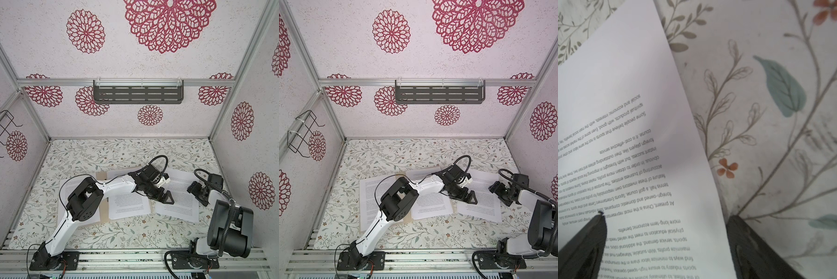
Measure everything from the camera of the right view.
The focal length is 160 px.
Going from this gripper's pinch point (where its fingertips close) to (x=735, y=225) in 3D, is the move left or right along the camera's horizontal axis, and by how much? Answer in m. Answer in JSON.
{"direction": "right", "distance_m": 0.039}

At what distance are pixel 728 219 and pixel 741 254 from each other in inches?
0.78

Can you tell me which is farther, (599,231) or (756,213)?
(756,213)

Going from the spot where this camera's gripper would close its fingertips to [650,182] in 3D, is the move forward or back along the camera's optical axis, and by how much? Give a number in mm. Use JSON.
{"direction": "forward", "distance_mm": 23}

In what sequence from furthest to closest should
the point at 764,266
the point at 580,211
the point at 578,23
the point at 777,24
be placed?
the point at 580,211 > the point at 578,23 > the point at 777,24 > the point at 764,266

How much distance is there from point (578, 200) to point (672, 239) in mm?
103

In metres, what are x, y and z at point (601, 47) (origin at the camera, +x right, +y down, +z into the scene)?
(-0.079, -0.072, 0.115)

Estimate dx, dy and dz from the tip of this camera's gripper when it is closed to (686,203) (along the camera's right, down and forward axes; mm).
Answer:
(11, -6, 18)

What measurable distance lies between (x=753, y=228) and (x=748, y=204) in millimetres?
14

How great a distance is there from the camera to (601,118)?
12.2cm

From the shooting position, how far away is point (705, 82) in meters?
0.101

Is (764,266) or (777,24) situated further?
(777,24)

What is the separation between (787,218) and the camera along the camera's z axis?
99 mm

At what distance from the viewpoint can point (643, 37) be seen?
0.349ft

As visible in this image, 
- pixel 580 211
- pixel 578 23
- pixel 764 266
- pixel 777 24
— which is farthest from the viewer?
pixel 580 211

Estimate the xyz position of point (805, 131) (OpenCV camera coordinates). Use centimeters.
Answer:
(5.4, -0.4, 9.3)

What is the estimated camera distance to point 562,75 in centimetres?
12.7

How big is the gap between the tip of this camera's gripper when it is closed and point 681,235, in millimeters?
29

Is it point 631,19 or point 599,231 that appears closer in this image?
point 599,231

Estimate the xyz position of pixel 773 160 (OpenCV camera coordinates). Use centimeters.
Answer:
(4.1, 1.1, 9.7)

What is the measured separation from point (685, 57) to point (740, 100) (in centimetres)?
4.4

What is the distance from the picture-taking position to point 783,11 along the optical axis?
0.291 ft

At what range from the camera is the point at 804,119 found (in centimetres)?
9.2

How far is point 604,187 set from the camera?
0.128 metres

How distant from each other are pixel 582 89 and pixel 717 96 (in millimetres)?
120

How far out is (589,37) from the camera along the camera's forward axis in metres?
0.117
